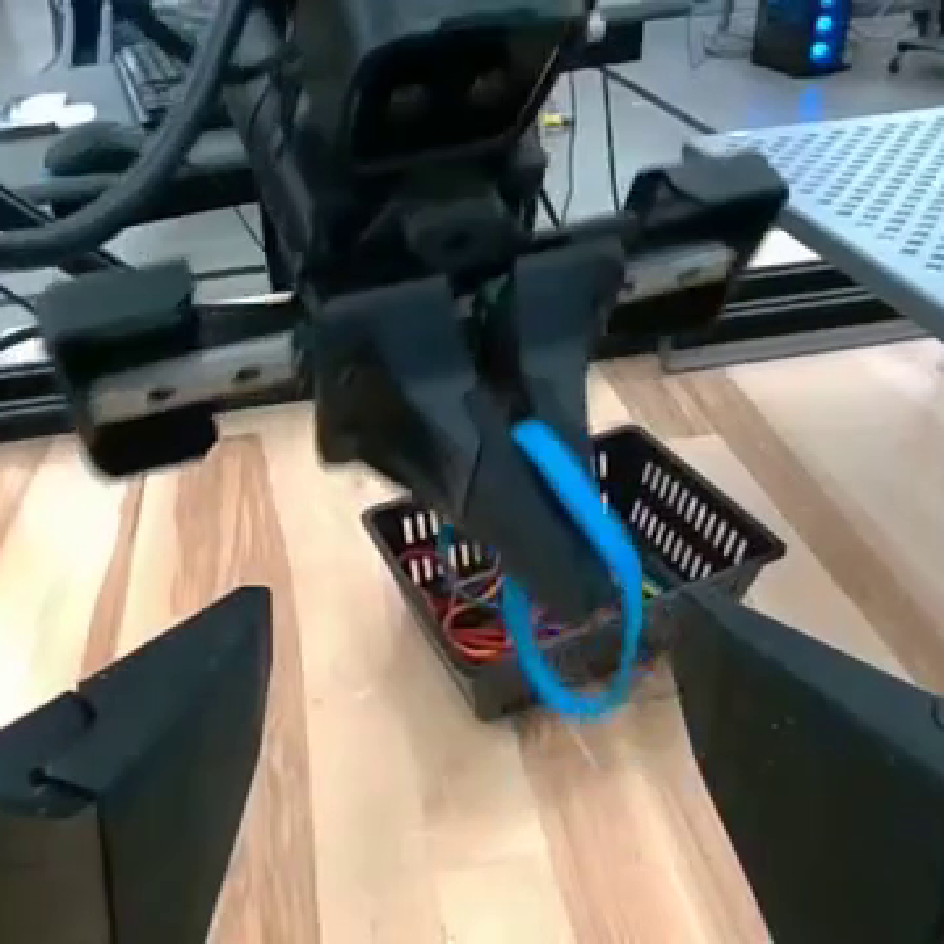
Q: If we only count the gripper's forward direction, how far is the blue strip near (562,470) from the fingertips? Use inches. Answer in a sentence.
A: The along-axis distance from the fingertips to the blue strip near (562,470) works out to 2.8 in.
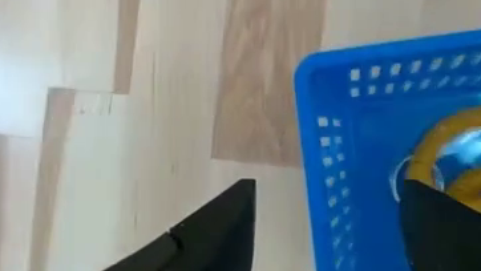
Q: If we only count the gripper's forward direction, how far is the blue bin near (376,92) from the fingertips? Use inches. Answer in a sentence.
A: The along-axis distance from the fingertips to the blue bin near (376,92) works out to 3.0 in.
